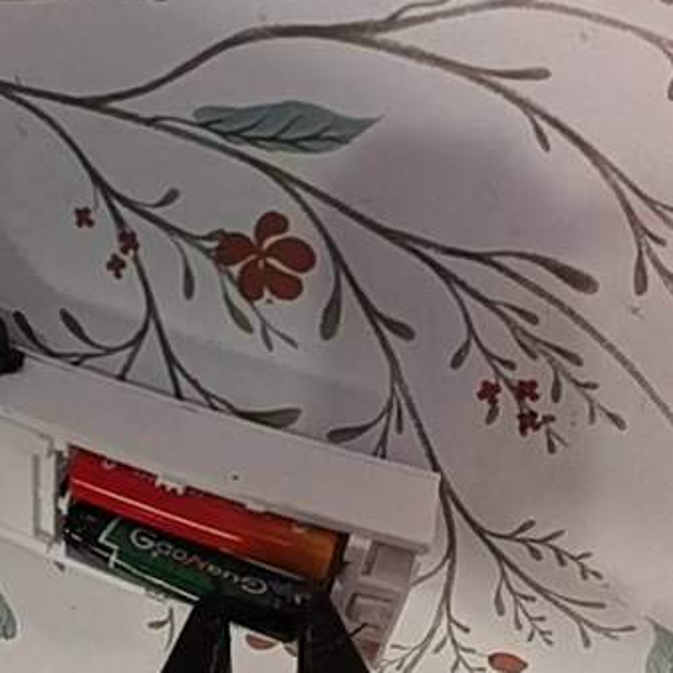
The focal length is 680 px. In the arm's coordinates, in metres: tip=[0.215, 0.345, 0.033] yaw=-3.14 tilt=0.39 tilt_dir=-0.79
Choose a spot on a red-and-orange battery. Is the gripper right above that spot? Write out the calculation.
Red-and-orange battery: pixel (195, 515)
Spot straight below the gripper: (300, 532)
Offset right in the image ≈ -0.011 m
Offset up in the image ≈ 0.016 m
Image right, in the arm's axes = (cos(yaw), sin(yaw)) = (cos(-3.14), sin(-3.14)) = (-1.000, -0.002)
Image up, in the arm's axes = (-sin(yaw), cos(yaw)) = (0.002, -1.000)
Move = offset right × image right + offset up × image up = -0.011 × (-1.000, -0.002) + 0.016 × (0.002, -1.000) = (0.011, -0.016) m
New position = tip + move = (0.215, 0.345) + (0.011, -0.016) = (0.226, 0.329) m
Distance to move = √(0.011² + (-0.016)²) = 0.019 m
Lined up (within 0.02 m)? 0.019 < 0.02, so yes
